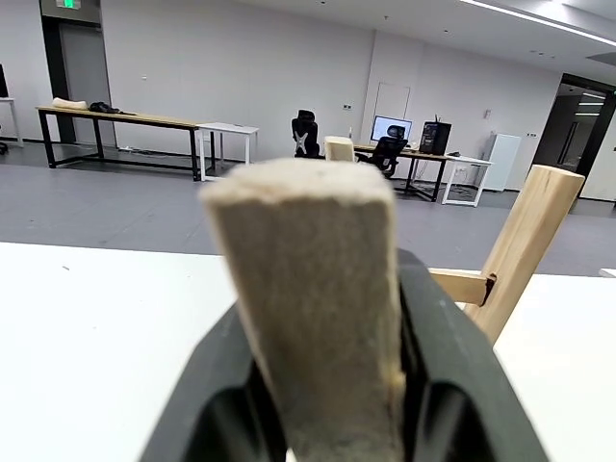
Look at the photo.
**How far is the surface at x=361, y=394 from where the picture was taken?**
61mm.

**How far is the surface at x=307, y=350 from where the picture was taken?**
58mm.

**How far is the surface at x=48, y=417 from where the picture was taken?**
227mm.

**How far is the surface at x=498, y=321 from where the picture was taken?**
214mm.

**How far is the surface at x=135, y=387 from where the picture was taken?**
261mm.

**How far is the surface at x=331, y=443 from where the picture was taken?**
67mm.

